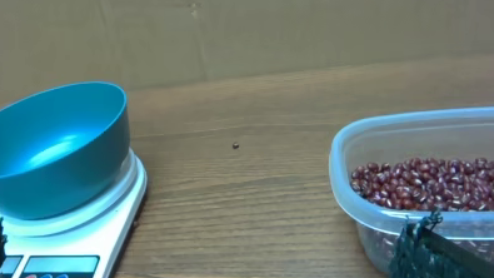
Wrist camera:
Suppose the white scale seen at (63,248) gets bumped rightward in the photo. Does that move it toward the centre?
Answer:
yes
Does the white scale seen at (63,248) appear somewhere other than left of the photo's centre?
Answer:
no
